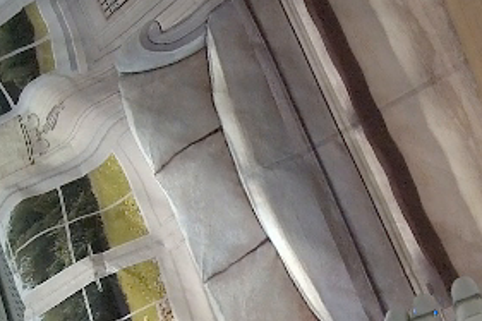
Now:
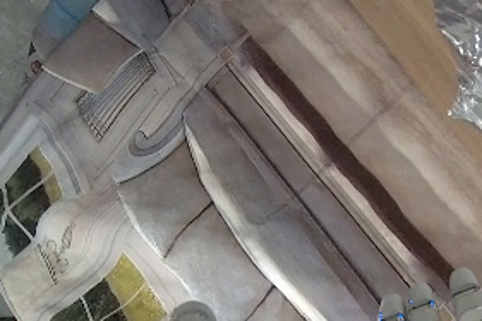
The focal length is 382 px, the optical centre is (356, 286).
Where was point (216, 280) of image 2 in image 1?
[209, 214]
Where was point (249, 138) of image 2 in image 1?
[276, 68]
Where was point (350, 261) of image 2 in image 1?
[355, 237]
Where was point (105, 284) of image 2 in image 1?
[87, 181]
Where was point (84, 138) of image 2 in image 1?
[91, 9]
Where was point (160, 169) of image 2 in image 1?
[170, 72]
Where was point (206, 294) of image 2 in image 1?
[195, 225]
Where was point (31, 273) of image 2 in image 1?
[6, 144]
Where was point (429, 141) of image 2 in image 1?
[468, 133]
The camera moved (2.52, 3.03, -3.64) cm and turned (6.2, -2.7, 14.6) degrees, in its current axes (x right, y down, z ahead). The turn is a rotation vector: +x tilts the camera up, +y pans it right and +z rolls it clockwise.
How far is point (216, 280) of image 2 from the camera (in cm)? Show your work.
In image 1: (209, 214)
Lens distortion: small, but non-square pixels can throw off triangulation
Estimated depth ≈ 68.2 cm
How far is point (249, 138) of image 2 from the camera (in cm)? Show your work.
In image 1: (276, 68)
Lens distortion: small, but non-square pixels can throw off triangulation
Estimated depth ≈ 70.8 cm
